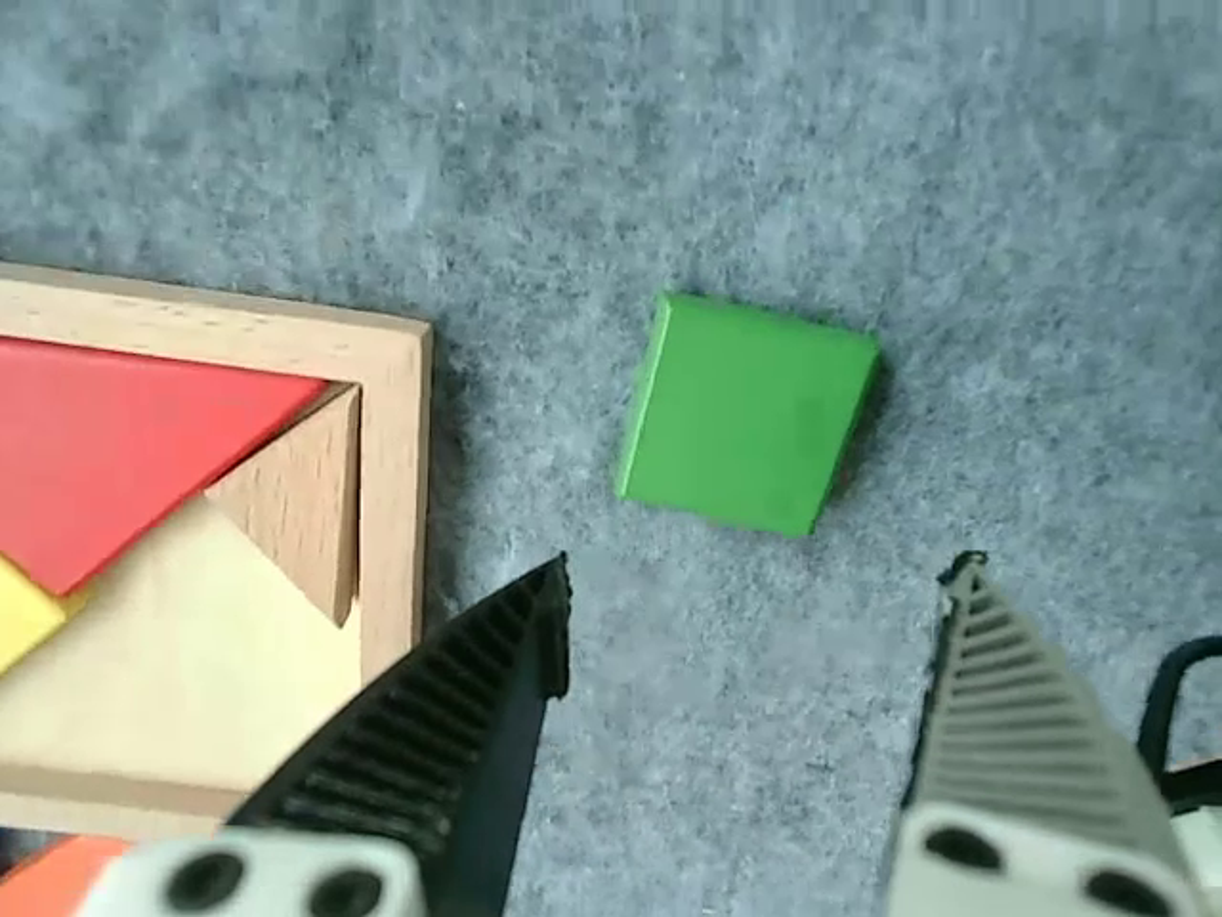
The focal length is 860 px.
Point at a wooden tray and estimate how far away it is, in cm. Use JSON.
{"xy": [398, 478], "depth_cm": 14.5}
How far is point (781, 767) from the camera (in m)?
0.183
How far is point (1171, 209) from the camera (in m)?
0.132
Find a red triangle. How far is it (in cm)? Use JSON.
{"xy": [136, 447], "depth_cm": 14.2}
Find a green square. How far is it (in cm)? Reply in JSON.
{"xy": [751, 411], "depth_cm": 13.7}
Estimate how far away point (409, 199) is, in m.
0.134
